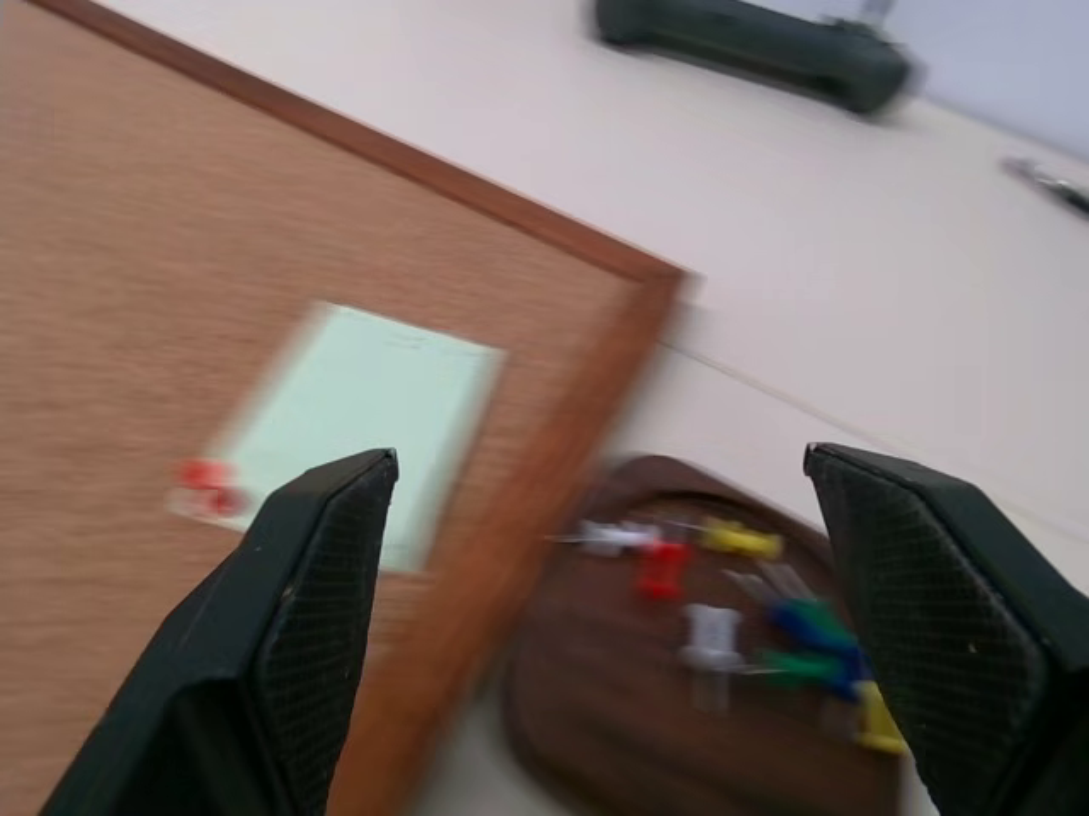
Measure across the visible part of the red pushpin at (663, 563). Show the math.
Real span ≈ 1.4 cm
Edge pixels: (657, 599), (668, 543)
Apparent span = sqrt((668 - 657)^2 + (599 - 543)^2) = 57 px
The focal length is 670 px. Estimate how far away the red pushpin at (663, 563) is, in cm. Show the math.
Depth = focal length * real span / apparent span = 670 * 1.4 / 57 = 16.5 cm
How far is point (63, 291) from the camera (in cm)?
17.5
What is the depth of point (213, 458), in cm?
15.2
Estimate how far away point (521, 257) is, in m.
0.228
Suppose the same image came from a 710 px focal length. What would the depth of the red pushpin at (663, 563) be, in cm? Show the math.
Depth = focal length * real span / apparent span = 710 * 1.4 / 57 = 17.4 cm
